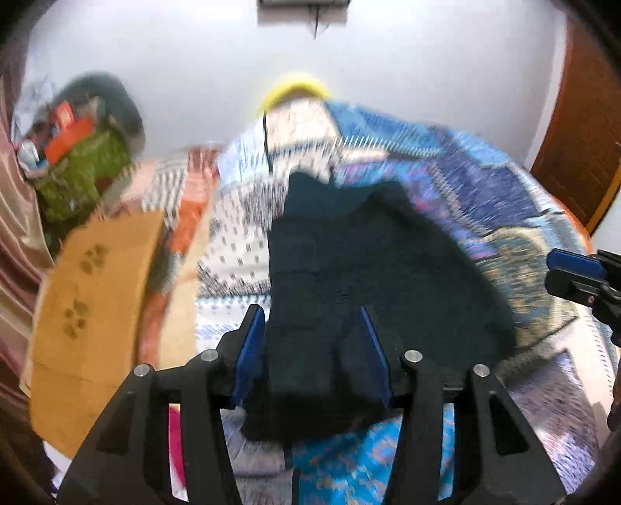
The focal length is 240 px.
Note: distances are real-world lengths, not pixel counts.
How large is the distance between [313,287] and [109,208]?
2.048ft

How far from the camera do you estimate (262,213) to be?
334 mm

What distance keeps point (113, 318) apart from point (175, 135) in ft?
3.763

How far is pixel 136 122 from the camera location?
850mm

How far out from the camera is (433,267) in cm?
21.2

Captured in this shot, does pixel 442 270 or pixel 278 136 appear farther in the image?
pixel 278 136

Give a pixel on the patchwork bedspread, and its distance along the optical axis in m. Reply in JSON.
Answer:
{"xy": [485, 202], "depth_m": 0.345}

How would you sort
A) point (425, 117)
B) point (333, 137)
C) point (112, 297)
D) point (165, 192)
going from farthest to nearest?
point (425, 117) → point (165, 192) → point (333, 137) → point (112, 297)

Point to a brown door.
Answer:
(582, 128)

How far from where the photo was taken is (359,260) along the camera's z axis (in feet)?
0.786

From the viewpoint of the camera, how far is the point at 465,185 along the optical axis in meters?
0.375

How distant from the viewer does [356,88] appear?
40.09 inches

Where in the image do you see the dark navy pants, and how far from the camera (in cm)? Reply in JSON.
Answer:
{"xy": [349, 280], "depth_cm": 22.5}

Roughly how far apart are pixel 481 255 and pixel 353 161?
0.825 ft

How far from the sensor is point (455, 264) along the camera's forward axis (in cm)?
20.5

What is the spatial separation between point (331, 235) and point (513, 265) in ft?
0.793

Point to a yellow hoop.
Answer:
(295,84)

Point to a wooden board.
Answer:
(93, 295)

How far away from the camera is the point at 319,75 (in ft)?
3.106

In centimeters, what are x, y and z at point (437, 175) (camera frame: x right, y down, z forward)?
(24.1, -14.2, 39.4)

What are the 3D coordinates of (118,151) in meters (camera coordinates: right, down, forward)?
(-1.028, -0.523, 0.870)

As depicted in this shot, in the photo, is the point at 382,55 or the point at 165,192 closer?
the point at 165,192
